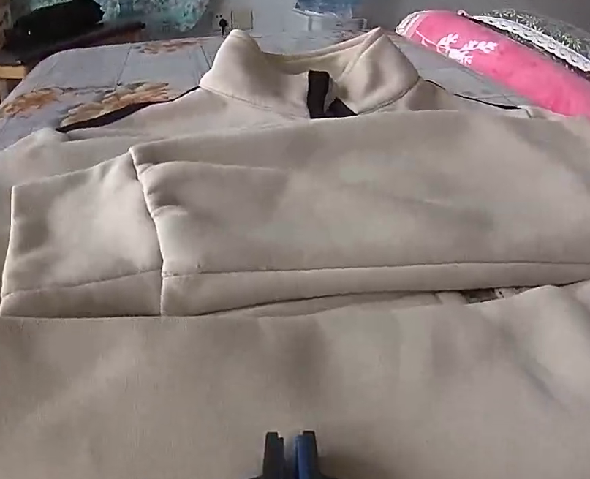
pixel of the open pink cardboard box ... Not found
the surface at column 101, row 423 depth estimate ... 4.4 inches
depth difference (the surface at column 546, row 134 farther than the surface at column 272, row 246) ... 6.0 inches
